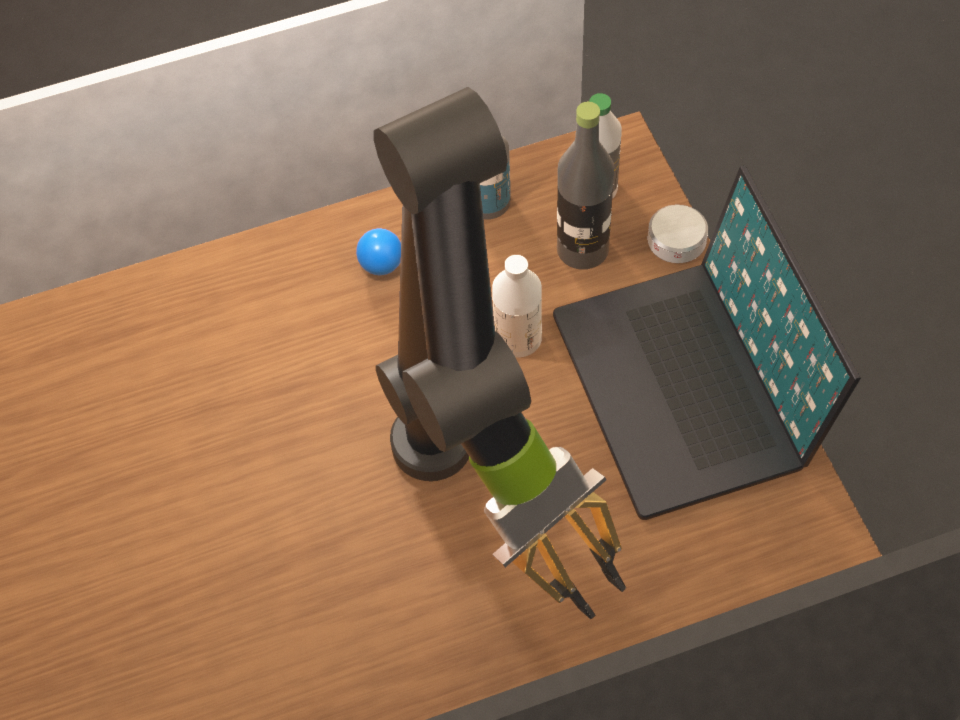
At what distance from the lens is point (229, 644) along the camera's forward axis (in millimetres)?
1847

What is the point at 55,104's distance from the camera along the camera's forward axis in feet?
7.222

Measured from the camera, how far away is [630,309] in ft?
6.792

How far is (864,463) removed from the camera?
2651 mm

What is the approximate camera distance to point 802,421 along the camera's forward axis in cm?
190.7

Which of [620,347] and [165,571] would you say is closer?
[165,571]

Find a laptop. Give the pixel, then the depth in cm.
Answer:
(712, 366), 201.6 cm

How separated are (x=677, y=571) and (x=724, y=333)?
1.180ft

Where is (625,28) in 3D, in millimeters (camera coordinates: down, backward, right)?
(-724, -3220, 318)

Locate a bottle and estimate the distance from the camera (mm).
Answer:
[584, 194], 1973 mm

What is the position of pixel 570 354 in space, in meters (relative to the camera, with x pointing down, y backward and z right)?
(-0.008, -2.038, 0.125)

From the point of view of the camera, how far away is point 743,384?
78.71 inches

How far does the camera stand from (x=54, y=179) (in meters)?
2.329

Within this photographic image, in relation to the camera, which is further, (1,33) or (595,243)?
(1,33)

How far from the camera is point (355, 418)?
200.9 centimetres

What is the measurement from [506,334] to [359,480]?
28.0cm

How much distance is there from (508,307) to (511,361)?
0.630 meters

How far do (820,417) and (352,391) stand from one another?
630 mm

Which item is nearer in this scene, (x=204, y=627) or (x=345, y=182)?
(x=204, y=627)
